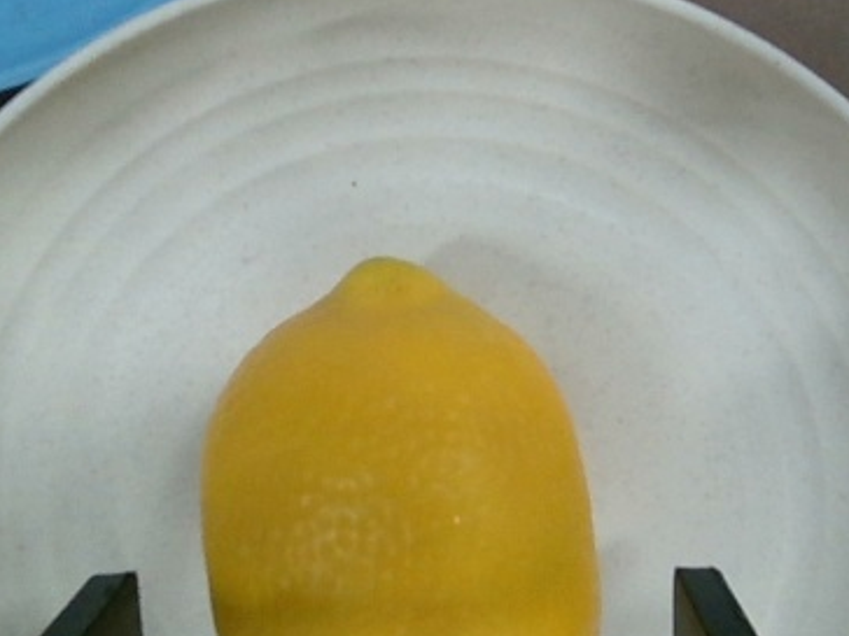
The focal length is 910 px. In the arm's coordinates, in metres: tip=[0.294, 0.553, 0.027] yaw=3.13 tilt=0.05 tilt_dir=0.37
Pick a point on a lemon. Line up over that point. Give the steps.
Lemon: pixel (402, 550)
Where the gripper would land: (408, 585)
Gap right in the picture ≈ 0.004 m
Gap up in the picture ≈ 0.023 m
Picture right, in the arm's axes = (cos(yaw), sin(yaw)) = (cos(3.13), sin(3.13)) = (-1.000, 0.012)
Picture up, in the arm's axes = (-sin(yaw), cos(yaw)) = (-0.012, -1.000)
Move = gap right × picture right + gap up × picture up = 0.004 × (-1.000, 0.012) + 0.023 × (-0.012, -1.000) = (-0.004, -0.023) m
New position = tip + move = (0.294, 0.553) + (-0.004, -0.023) = (0.290, 0.530) m
Distance to move = √((-0.004)² + (-0.023)²) = 0.023 m
Already lined up (within 0.02 m)? 0.023 ≥ 0.02, so no
